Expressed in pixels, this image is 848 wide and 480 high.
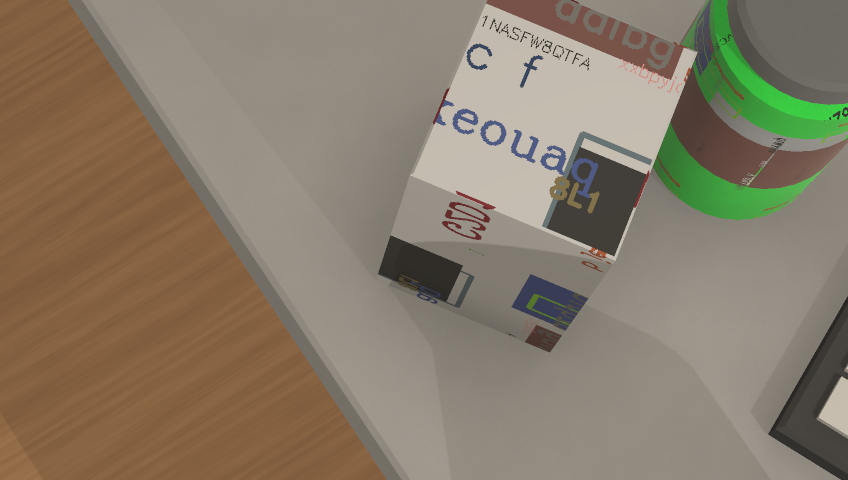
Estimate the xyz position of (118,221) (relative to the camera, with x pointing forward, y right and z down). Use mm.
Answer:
(1567, -206, -12)

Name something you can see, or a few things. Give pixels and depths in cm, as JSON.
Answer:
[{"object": "box", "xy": [534, 165], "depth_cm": 64.9}]

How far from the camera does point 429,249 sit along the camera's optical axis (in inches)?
27.77

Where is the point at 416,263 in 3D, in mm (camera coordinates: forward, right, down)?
(725, -2, 7)

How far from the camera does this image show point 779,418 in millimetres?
757

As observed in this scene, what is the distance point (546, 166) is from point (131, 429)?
0.923m

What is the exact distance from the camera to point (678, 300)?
772 millimetres

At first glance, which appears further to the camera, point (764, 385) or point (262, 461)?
point (262, 461)

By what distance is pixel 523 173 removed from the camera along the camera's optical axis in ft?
2.125

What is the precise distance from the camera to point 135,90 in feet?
2.579

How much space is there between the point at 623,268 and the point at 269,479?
79.2 centimetres

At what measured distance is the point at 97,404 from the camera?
5.032ft

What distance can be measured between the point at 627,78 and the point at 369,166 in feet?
0.457

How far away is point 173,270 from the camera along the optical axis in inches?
61.49

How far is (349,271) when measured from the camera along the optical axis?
76.3 cm

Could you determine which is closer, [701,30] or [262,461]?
[701,30]

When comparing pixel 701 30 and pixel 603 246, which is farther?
pixel 701 30

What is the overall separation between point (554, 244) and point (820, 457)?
0.151 metres
